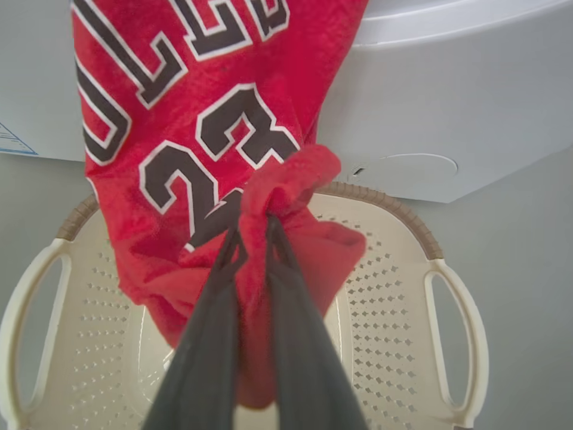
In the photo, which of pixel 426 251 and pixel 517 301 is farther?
pixel 517 301

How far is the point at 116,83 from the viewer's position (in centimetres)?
12.3

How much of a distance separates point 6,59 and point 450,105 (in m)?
0.339

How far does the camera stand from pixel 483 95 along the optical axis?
21.9 centimetres

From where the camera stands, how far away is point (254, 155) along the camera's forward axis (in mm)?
172

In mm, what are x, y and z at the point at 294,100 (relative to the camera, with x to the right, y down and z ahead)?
(5, -67, 171)

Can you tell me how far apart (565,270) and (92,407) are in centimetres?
63.0

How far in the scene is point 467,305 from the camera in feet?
0.710

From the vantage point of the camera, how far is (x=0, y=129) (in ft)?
0.933

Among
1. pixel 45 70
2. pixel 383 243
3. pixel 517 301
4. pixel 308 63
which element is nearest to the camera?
pixel 308 63

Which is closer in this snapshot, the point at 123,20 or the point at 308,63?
the point at 123,20

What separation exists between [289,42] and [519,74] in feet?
0.529

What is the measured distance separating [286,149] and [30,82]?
227 mm

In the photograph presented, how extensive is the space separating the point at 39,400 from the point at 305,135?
24.7 cm

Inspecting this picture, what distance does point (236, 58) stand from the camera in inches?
5.56

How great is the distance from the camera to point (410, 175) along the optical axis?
1.126ft

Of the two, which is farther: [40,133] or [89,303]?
[40,133]

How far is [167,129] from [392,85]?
16.1 cm

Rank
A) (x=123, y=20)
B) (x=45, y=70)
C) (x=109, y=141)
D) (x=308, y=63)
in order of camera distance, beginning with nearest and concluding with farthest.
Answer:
(x=123, y=20) < (x=109, y=141) < (x=308, y=63) < (x=45, y=70)

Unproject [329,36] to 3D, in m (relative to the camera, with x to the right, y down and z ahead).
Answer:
(0.022, -0.092, 0.149)

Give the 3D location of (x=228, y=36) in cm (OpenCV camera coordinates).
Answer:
(-2.8, -8.5, 13.4)

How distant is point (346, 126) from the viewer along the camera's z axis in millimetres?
261

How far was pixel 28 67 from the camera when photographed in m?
0.202
